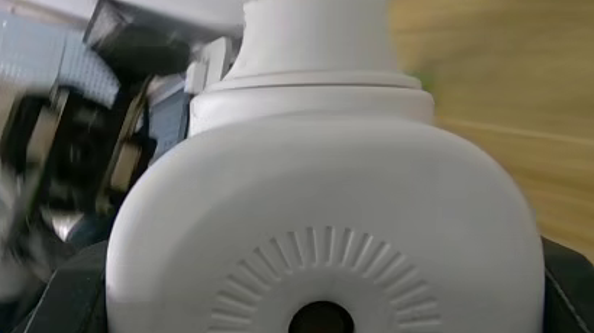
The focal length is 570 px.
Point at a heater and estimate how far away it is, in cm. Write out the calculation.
Position in the image: (322, 317)
Edge pixels: (109, 262), (542, 262)
Apparent size = 542 - 109 = 433 px
Real size: about 5.5 cm
Distance = focal length * real size / apparent size = 570 * 5.5 / 433 = 7.2 cm
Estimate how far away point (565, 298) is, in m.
0.070
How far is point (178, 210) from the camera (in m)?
0.070
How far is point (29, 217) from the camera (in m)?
0.248
